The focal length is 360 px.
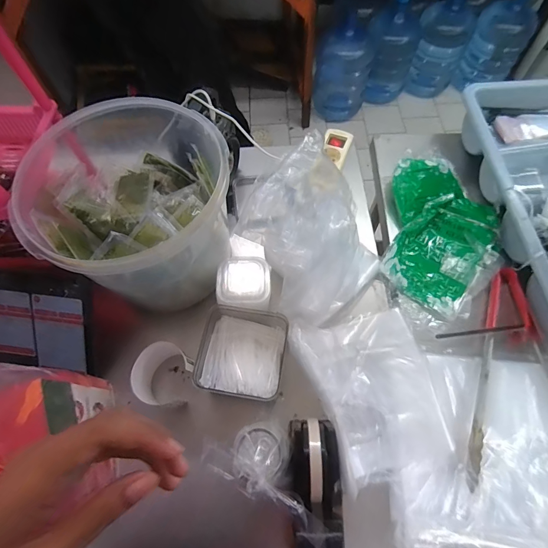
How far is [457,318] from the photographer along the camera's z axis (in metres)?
0.571

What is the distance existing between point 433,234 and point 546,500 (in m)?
0.410

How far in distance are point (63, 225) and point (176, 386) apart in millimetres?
282

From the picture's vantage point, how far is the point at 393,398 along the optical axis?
516 mm

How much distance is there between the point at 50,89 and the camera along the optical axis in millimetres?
1765

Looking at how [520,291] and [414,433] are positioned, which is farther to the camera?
[520,291]

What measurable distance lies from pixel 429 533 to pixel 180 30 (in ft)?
5.131

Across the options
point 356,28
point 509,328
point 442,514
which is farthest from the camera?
point 356,28

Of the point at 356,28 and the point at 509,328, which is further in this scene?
the point at 356,28

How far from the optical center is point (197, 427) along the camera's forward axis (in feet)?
1.762

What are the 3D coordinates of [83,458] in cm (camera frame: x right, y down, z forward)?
(-10.0, 9.6, 18.9)

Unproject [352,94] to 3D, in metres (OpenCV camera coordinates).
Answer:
(0.425, -0.979, 1.925)

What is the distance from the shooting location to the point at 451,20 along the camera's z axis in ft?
5.944

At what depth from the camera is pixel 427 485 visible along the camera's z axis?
1.548 feet

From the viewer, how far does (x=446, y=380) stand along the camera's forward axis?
541 millimetres

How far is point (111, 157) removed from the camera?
57.9 centimetres

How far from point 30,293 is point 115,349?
14.6 cm

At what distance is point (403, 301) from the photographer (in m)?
0.589

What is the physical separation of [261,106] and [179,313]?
195.1 centimetres

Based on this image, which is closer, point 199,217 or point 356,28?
point 199,217

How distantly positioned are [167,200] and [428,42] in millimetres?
2009

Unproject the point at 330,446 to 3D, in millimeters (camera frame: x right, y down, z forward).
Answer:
(67, 205, 432)

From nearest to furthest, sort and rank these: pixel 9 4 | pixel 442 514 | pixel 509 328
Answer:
pixel 442 514
pixel 509 328
pixel 9 4
